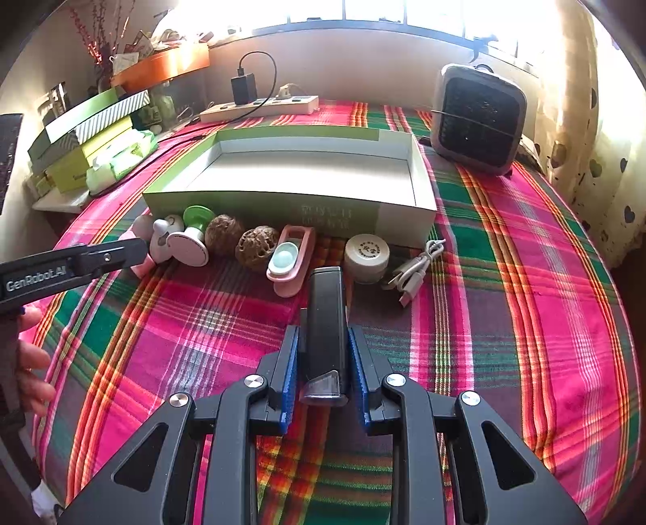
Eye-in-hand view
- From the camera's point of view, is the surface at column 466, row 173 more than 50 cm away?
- no
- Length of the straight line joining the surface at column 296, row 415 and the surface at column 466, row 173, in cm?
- 30.2 cm
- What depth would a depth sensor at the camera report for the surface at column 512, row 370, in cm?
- 10.7 cm
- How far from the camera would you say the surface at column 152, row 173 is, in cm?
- 28.7 cm
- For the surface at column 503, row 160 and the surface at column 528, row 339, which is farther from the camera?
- the surface at column 503, row 160
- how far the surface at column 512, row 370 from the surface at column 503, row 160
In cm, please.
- 24.9 cm
